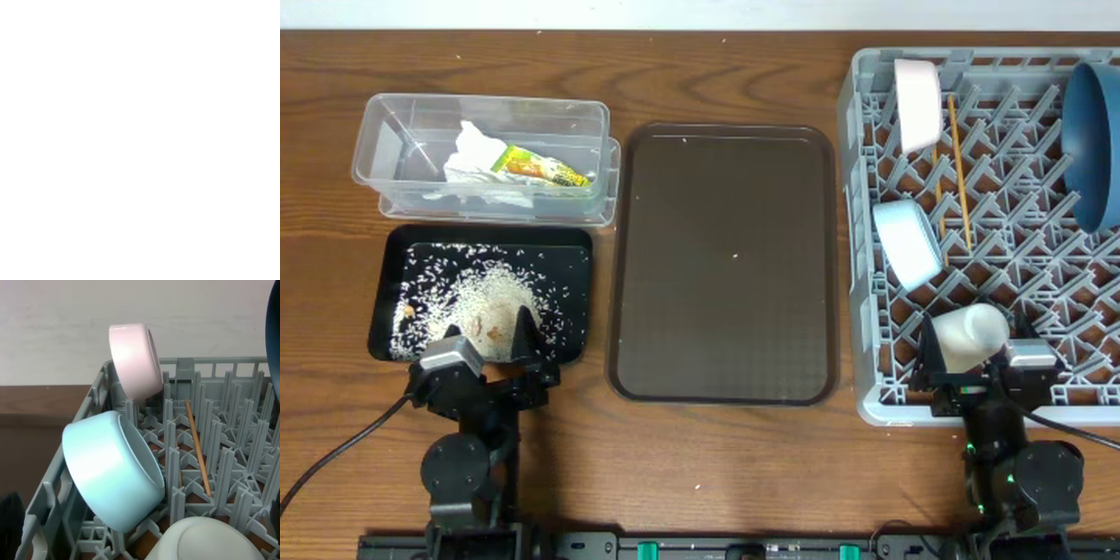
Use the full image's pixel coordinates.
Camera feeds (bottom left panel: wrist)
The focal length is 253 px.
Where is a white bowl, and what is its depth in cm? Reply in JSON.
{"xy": [134, 358], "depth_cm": 31.8}
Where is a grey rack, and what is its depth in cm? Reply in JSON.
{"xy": [239, 475], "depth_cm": 32.4}
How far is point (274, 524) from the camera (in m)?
0.09
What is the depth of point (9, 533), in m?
0.08
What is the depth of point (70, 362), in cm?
59.8
